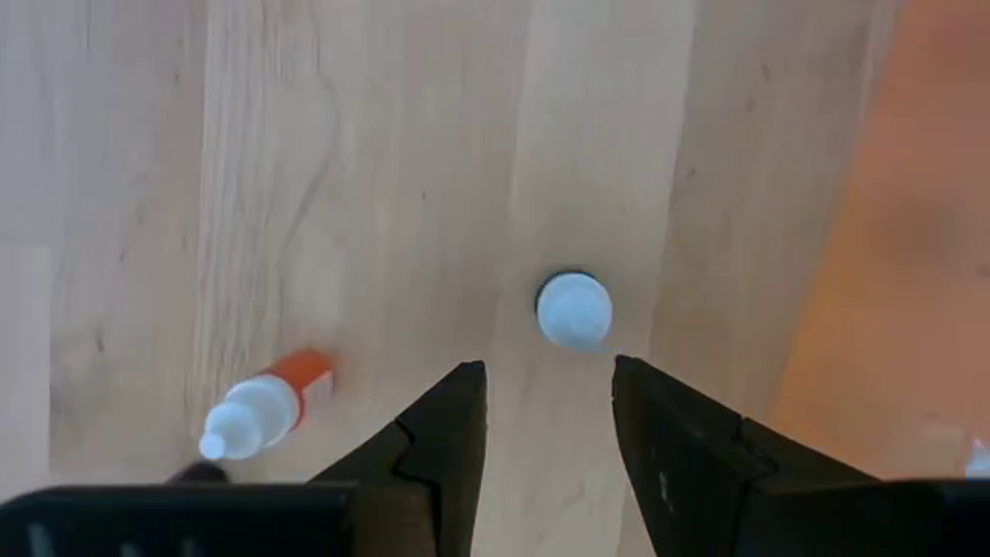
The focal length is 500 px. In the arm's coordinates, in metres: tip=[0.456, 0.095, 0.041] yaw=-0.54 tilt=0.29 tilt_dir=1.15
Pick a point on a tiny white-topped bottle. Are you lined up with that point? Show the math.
Tiny white-topped bottle: pixel (573, 311)
Going straight down, the gripper lands at: (538, 340)
Gap right in the image: about 0.008 m
Gap up in the image: about 0.010 m
Image right, in the arm's axes = (cos(yaw), sin(yaw)) = (cos(-0.54), sin(-0.54)) = (0.858, -0.514)
Image up, in the arm's axes = (-sin(yaw), cos(yaw)) = (0.514, 0.858)
Move = gap right * image right + gap up * image up = 0.008 * (0.858, -0.514) + 0.010 * (0.514, 0.858) = (0.012, 0.004) m
Target = tip + move = (0.456, 0.095) + (0.012, 0.004) = (0.468, 0.099) m
Length of the move = sqrt(0.012^2 + 0.004^2) = 0.013 m
Lined up (within 0.02 m)? 0.013 < 0.02, so yes
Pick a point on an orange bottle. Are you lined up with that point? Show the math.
Orange bottle: pixel (265, 409)
Going straight down, the gripper lands at: (538, 340)
Gap right in the image: about -0.066 m
Gap up in the image: about -0.012 m
Image right, in the arm's axes = (cos(yaw), sin(yaw)) = (cos(-0.54), sin(-0.54)) = (0.858, -0.514)
Image up, in the arm's axes = (-sin(yaw), cos(yaw)) = (0.514, 0.858)
Move = gap right * image right + gap up * image up = -0.066 * (0.858, -0.514) + (-0.012) * (0.514, 0.858) = (-0.063, 0.024) m
Target = tip + move = (0.456, 0.095) + (-0.063, 0.024) = (0.393, 0.119) m
Length of the move = sqrt((-0.063)^2 + 0.024^2) = 0.067 m
Lined up (within 0.02 m)? 0.067 >= 0.02, so no
